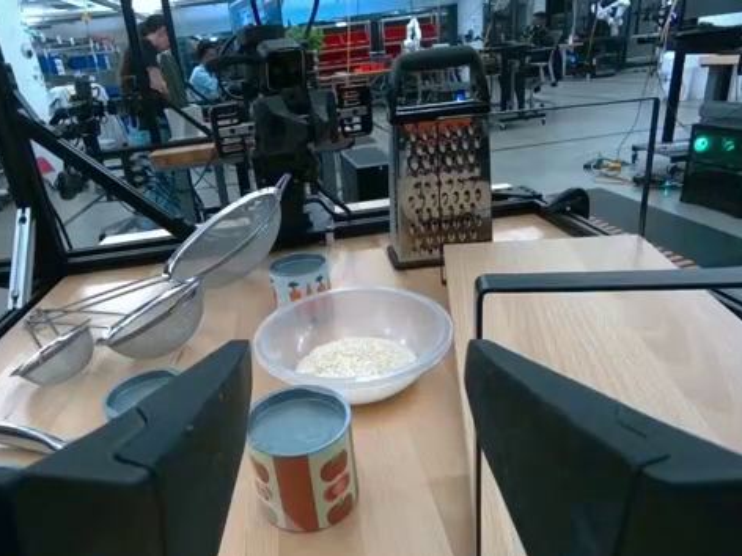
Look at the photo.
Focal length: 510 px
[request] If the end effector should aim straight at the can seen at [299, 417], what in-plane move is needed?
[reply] In the wrist camera view, aligning the jaws with the can seen at [299, 417] takes a move of 22 mm left and 125 mm down.
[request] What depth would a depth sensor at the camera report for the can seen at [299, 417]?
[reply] The can seen at [299, 417] lies at roughly 303 mm from the camera.
